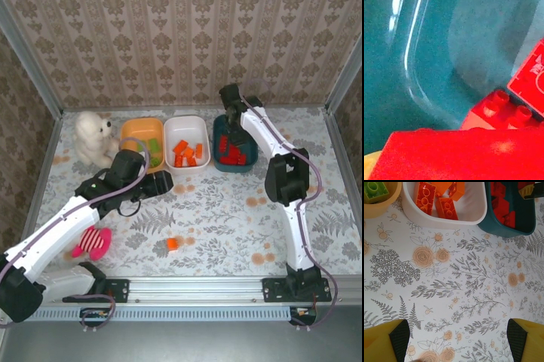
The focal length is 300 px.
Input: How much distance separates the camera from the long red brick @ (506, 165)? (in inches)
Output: Approx. 2.7 inches.
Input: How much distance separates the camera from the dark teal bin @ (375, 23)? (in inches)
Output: Approx. 6.9 inches.
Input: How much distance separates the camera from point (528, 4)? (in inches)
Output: Approx. 6.2 inches.
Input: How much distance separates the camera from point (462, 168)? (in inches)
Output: Approx. 2.8 inches.
